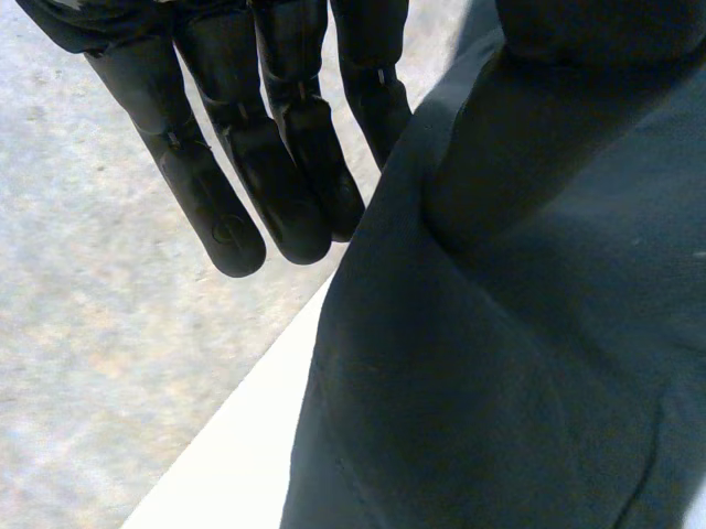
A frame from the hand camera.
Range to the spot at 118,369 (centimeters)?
54.2
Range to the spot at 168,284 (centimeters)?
56.5
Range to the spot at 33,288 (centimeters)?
50.2
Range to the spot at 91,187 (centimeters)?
52.4
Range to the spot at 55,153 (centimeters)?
50.8
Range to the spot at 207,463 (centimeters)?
49.7
